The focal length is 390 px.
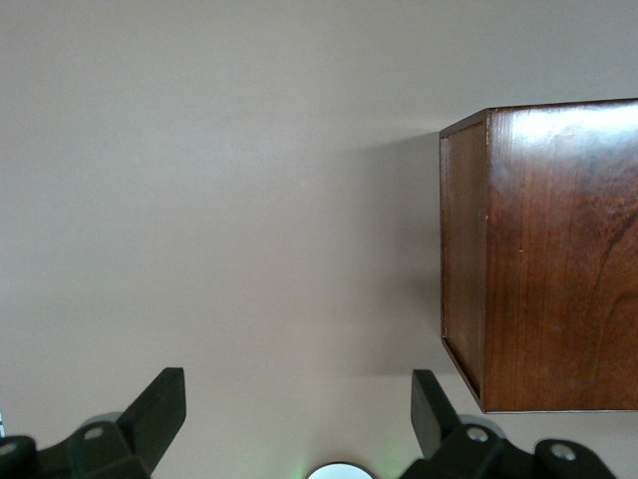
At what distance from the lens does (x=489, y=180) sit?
15.98 inches

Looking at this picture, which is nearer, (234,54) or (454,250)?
(454,250)

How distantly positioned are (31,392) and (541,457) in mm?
901

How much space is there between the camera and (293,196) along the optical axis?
63.4 cm

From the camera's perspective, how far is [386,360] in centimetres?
67.0

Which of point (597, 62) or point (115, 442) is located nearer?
point (115, 442)

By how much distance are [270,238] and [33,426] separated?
1.959 feet

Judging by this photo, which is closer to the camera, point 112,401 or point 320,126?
point 320,126

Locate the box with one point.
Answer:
(557, 259)

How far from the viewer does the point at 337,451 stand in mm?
708

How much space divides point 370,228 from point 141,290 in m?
0.415

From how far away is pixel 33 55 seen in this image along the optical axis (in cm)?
62.2

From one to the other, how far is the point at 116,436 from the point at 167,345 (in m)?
0.641

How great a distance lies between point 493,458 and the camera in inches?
3.87

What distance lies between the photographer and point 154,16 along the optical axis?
1.970ft

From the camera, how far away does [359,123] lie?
60.8 cm

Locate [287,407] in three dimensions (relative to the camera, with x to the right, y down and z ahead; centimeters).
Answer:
(-6.3, 29.7, 69.8)

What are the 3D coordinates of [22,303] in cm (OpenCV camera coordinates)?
(-54.5, 10.9, 69.6)
